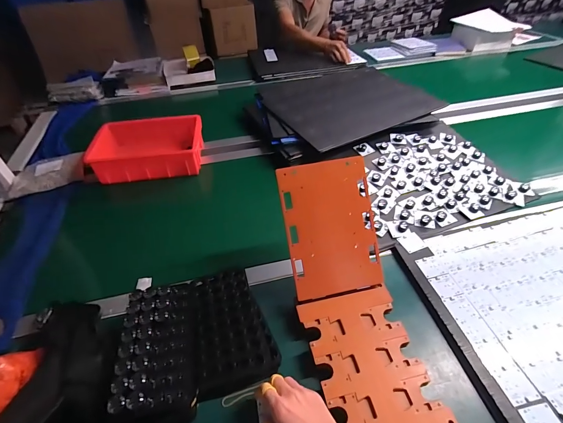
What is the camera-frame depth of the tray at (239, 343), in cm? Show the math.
Edges: (239, 269), (239, 390)
Actual size across the line of sight ≈ 21.1 cm
Size in pixels = 390 - 269 = 121 px
Focal length ≈ 310 px
Distance = focal length · actual size / size in pixels = 310 · 21.1 / 121 = 54.1 cm
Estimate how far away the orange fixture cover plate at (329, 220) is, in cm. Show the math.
Edges: (318, 162), (340, 294)
Actual size across the line of sight ≈ 24.2 cm
Size in pixels = √((340 - 318)² + (294 - 162)²) = 134 px
Distance = focal length · actual size / size in pixels = 310 · 24.2 / 134 = 56.0 cm
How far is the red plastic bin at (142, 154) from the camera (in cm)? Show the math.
Edges: (83, 156), (203, 143)
Actual size across the line of sight ≈ 36.0 cm
Size in pixels = √((203 - 83)² + (156 - 143)²) = 121 px
Distance = focal length · actual size / size in pixels = 310 · 36.0 / 121 = 92.2 cm
